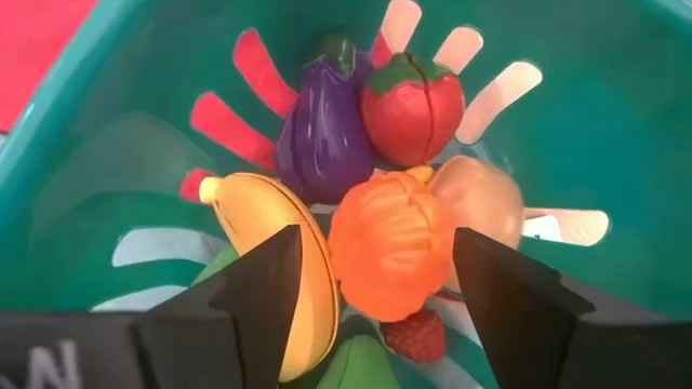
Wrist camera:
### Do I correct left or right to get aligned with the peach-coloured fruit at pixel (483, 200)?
right

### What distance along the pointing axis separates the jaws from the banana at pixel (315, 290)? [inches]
0.7 in

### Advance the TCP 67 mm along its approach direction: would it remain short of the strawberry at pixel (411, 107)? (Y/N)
N

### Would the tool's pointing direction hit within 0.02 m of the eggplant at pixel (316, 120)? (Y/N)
N

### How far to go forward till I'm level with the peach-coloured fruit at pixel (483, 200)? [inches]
1.3 in

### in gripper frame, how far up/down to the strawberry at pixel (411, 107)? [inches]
1.5 in up

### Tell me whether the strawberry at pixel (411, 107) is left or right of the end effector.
right

